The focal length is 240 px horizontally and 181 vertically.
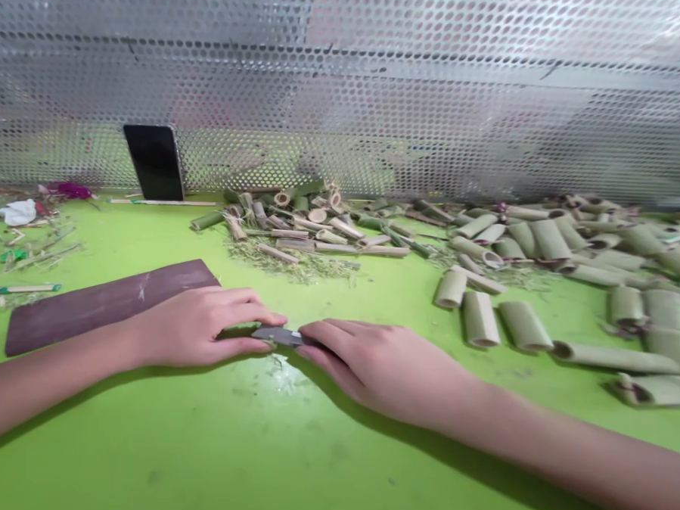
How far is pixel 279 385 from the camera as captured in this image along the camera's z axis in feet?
0.70

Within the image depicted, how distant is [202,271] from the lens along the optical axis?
28.0 centimetres

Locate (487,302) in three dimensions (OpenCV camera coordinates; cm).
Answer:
(15.8, 7.3, 36.6)

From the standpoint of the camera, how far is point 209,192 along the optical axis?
0.42 metres

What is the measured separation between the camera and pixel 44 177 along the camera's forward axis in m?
0.45

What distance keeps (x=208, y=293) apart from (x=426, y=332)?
0.25 metres

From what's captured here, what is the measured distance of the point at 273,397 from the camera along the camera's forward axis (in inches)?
8.14

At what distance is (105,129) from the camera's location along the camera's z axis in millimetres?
420

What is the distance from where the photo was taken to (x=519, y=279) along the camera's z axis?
0.46m

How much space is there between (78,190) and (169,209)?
0.572ft

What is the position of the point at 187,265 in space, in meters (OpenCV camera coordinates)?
(-0.200, 0.020, 0.281)

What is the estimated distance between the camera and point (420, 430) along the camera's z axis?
20.7 centimetres

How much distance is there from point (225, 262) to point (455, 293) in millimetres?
294

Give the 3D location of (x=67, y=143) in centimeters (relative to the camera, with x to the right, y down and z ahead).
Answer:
(-68.4, -39.4, 41.3)

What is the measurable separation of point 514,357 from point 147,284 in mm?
417

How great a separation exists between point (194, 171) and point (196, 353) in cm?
51.1

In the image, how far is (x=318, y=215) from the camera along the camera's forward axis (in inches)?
15.51

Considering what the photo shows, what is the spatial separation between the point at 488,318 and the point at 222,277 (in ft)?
1.00
